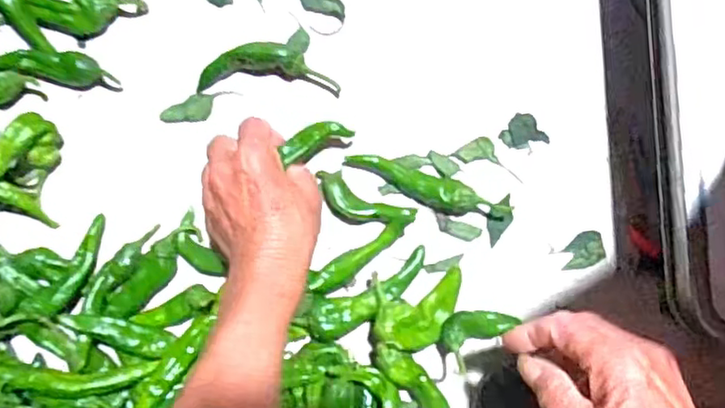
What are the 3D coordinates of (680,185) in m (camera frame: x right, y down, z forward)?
(0.204, -0.012, 0.408)

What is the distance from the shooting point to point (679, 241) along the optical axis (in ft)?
1.34

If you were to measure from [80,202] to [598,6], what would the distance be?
456 mm

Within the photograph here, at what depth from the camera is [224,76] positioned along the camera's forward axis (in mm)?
518

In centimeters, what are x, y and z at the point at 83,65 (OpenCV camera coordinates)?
(-22.3, -11.1, 50.9)

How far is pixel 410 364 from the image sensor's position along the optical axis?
18.24 inches

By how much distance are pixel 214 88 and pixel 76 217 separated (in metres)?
0.16

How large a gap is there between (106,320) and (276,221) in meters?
0.18

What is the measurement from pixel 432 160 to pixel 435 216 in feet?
0.14

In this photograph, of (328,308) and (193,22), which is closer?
(328,308)

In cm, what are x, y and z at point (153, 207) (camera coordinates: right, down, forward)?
(-17.4, 0.3, 52.8)

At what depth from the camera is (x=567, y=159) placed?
495 millimetres

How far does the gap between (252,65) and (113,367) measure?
26.4cm

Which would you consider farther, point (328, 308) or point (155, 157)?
point (155, 157)

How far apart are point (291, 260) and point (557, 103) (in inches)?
9.91

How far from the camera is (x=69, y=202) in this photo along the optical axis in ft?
1.77

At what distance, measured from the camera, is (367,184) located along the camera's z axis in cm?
50.6

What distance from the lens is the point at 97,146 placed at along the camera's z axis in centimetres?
53.8

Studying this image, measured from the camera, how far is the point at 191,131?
520 mm

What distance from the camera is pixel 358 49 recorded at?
1.704 feet
